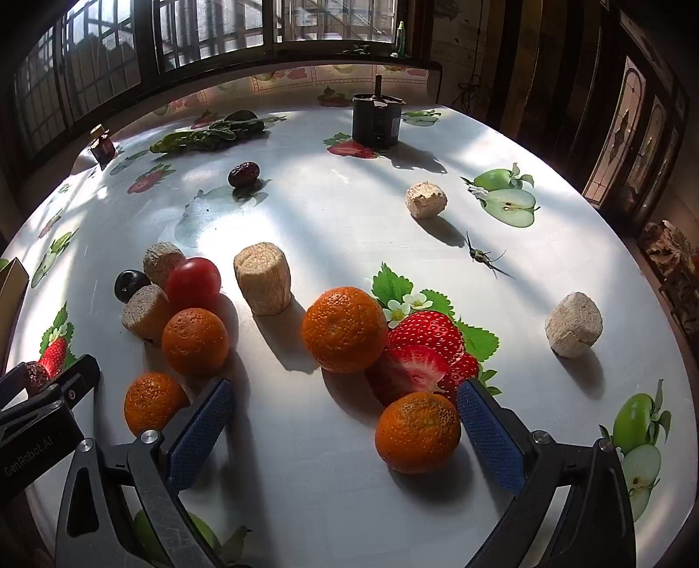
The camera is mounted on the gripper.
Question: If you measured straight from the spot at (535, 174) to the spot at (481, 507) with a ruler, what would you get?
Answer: 11.4 inches.

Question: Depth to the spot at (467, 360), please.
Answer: 4.8 inches.

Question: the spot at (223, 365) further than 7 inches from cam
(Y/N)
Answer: N.

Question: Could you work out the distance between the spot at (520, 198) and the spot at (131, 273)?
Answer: 12.6 inches.

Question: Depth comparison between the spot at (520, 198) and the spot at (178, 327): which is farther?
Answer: The spot at (520, 198).

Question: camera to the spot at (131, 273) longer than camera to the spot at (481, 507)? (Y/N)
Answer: Y.

